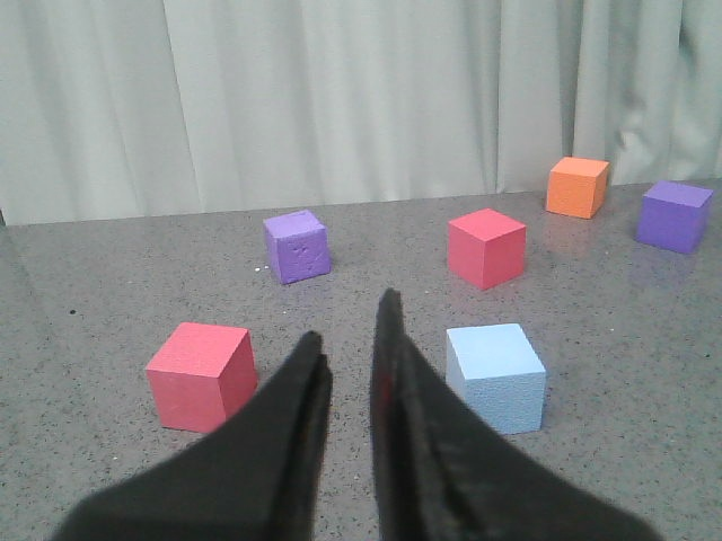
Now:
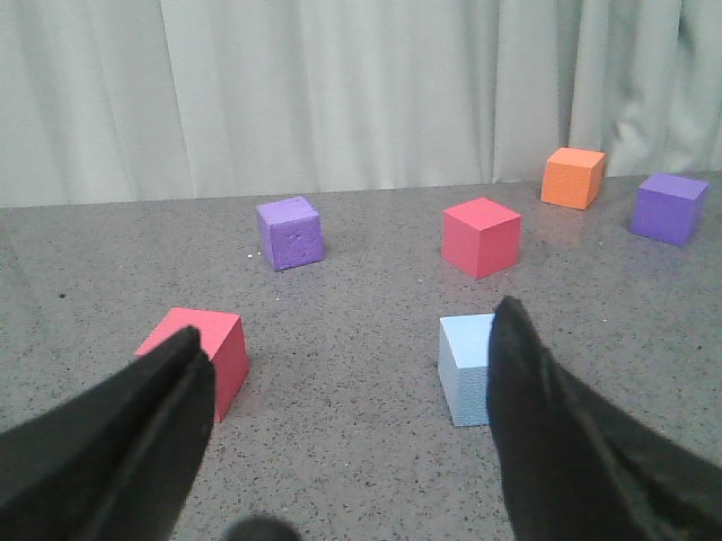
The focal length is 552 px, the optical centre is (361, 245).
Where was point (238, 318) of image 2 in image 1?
[246, 332]
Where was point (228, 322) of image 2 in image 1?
[236, 336]
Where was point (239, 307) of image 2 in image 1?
[247, 321]
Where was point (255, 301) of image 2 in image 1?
[263, 314]
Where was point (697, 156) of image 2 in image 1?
[702, 163]
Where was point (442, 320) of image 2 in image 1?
[449, 331]
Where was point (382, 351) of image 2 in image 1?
hidden
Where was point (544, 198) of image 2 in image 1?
[549, 208]
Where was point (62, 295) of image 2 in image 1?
[72, 311]
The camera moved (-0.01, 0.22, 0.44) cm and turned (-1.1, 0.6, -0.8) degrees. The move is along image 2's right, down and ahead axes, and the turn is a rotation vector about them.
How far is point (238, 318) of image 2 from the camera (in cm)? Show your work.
In image 1: (246, 332)
Lens distortion: small
With the camera's turn undone = (246, 332) rotated by (1.1, -0.6, 0.8) degrees = (239, 320)
Shift in y = 320 - 318 = 2 px, too small to triangulate
Estimated depth ≈ 45.1 cm
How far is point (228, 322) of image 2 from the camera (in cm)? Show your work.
In image 1: (236, 336)
Lens distortion: small
With the camera's turn undone = (236, 336) rotated by (1.1, -0.6, 0.8) degrees = (229, 324)
Shift in y = 324 - 322 = 2 px, too small to triangulate
Estimated depth ≈ 44.5 cm
